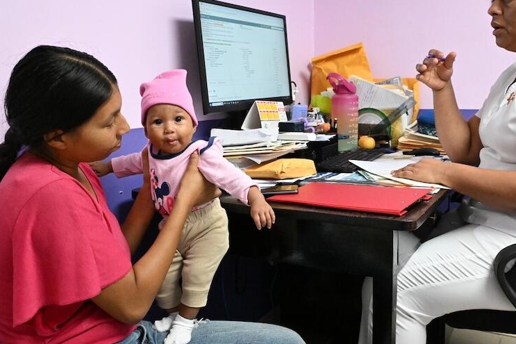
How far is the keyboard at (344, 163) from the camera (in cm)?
161.4
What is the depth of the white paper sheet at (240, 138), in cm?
143.7
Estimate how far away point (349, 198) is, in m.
1.134
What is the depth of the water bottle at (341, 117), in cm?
198.7
